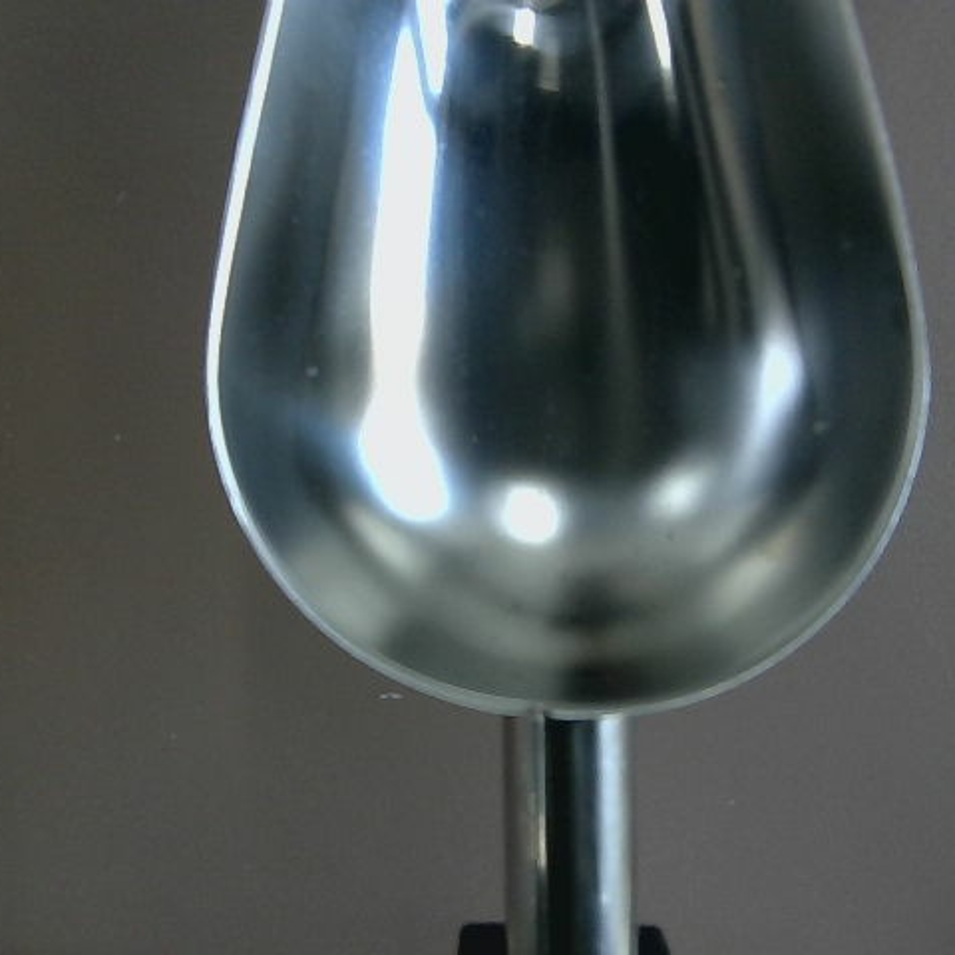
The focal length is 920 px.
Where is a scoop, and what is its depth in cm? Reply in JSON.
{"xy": [570, 377], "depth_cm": 14.3}
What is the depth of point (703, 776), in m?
0.247
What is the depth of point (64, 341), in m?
0.230
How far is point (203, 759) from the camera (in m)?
0.248
